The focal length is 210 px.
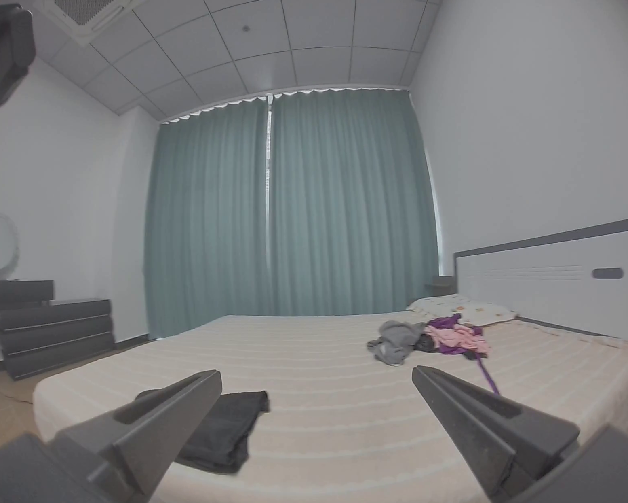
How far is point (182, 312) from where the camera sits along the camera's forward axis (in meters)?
2.055

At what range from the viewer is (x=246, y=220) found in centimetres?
206.7

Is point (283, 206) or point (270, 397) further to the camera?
point (283, 206)

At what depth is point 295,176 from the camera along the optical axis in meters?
2.064

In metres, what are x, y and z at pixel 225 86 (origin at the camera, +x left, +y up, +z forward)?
(1.010, 1.920, 1.974)

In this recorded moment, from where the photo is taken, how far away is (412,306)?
4.945 feet

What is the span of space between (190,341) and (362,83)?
296.1cm

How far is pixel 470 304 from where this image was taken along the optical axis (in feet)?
3.318

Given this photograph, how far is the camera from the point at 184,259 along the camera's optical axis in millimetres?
2100

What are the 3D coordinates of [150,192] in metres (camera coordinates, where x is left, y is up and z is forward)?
(2.064, 0.790, 2.209)

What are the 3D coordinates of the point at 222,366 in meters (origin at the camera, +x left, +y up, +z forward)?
(0.327, -0.405, 0.643)

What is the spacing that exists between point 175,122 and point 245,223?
192.8cm

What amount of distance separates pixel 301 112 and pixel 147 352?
2.535m

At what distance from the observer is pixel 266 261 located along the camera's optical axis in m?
2.006

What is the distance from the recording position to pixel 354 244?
1961 millimetres

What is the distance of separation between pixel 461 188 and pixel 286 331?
1.678 m

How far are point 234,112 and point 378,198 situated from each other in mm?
1986

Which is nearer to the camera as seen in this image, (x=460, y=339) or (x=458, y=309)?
(x=460, y=339)

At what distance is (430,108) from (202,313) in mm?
3154

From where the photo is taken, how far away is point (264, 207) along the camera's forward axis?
6.754 feet

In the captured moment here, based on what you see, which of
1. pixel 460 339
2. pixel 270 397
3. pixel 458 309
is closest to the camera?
pixel 270 397

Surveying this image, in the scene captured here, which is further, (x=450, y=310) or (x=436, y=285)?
(x=436, y=285)

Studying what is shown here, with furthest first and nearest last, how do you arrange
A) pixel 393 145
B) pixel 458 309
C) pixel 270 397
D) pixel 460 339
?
pixel 393 145
pixel 458 309
pixel 460 339
pixel 270 397
